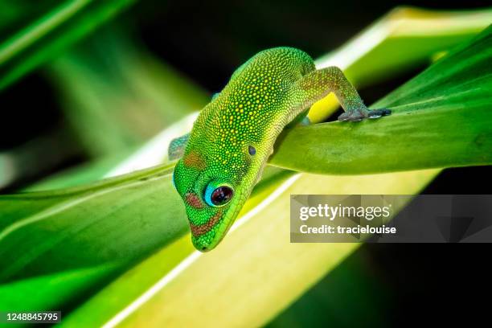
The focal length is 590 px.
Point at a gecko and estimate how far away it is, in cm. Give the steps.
Location: (250, 133)
Endpoints: (184, 204), (313, 61)
Size in the image = sqrt((313 - 184)**2 + (204 - 61)**2) = 193 px
Real size ~ 2.8 cm
Depth = focal length * real size / size in the image = 590 * 2.8 / 193 = 8.6 cm
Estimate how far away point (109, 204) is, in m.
0.077
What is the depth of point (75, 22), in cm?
10.2
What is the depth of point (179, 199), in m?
0.082
